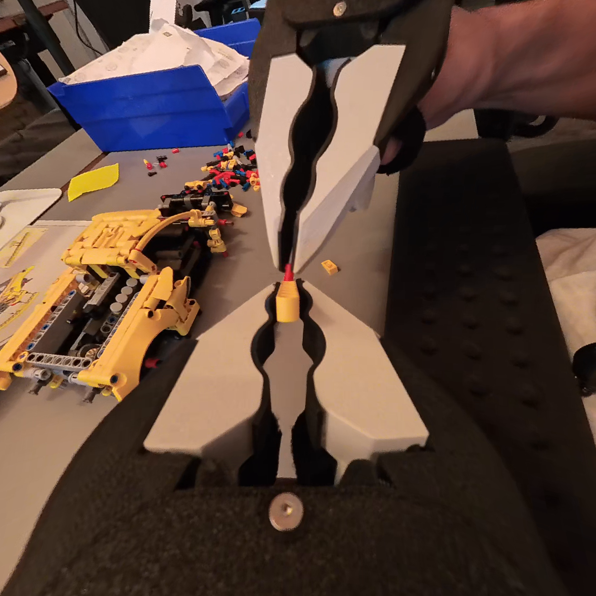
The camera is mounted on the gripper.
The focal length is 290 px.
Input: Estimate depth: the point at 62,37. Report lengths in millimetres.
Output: The point at 62,37 has a depth from the camera of 2997 mm.
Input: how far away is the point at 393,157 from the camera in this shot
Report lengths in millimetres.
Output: In this image, the depth of the point at 393,157 is roughly 154 mm.
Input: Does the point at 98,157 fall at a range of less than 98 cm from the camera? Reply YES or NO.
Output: YES
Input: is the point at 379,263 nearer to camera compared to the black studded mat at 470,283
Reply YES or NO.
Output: NO
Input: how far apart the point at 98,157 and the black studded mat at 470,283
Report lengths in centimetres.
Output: Measured point to point, the point at 98,157 and the black studded mat at 470,283 are 62.2 cm apart.
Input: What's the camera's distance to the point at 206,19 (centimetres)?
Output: Measured from the camera, the point at 206,19 is 386.4 cm away.
